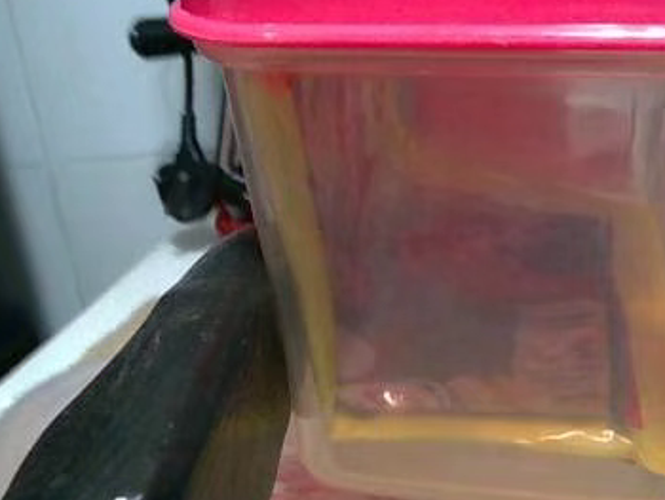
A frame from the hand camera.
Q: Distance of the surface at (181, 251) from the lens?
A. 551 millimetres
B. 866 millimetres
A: A
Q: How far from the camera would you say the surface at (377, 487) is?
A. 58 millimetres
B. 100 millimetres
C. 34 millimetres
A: B
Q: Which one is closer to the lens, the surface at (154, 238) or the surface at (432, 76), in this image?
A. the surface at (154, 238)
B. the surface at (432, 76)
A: B
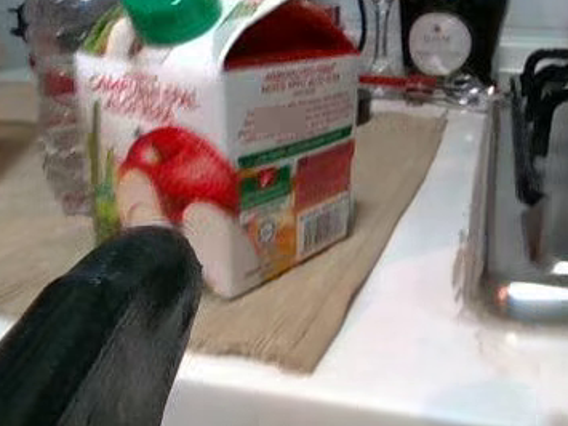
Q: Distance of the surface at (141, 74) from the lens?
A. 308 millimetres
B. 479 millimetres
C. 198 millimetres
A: C
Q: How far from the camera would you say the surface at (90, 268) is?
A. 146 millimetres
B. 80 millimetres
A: B
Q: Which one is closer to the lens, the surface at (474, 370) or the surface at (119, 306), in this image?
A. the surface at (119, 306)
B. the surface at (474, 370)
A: A
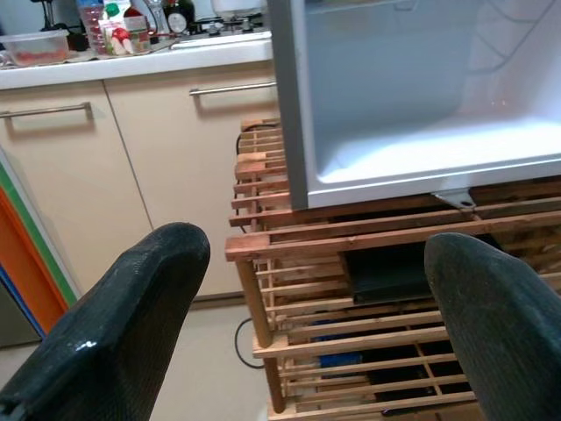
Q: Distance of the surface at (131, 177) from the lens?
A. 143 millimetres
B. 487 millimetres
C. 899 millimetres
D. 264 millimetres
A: C
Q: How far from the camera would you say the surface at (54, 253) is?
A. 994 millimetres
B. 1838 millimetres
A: A
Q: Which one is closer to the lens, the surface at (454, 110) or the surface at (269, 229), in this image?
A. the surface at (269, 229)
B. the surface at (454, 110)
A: A
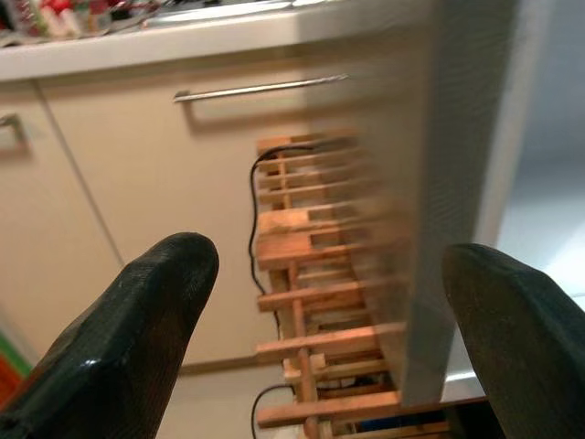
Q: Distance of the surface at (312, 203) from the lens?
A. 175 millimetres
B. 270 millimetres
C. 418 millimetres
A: C
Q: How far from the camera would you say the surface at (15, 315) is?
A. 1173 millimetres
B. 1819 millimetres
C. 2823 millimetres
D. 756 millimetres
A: D
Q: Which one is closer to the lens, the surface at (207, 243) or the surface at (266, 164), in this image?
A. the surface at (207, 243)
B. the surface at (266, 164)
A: A
